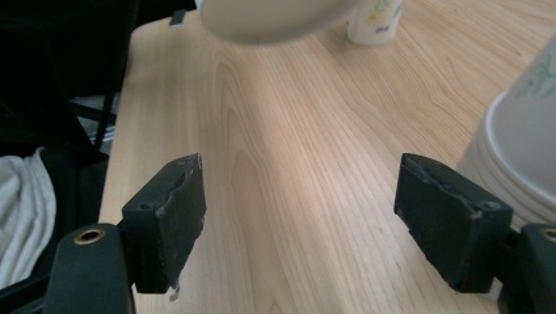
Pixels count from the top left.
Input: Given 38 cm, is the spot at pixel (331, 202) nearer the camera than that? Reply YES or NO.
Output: YES.
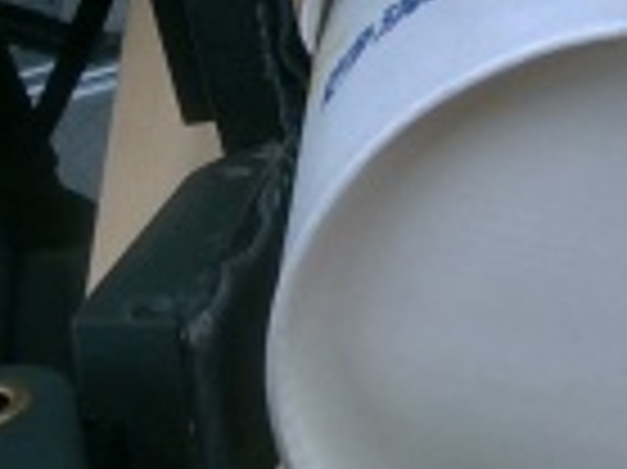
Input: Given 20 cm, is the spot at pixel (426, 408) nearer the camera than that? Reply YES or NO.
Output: YES.
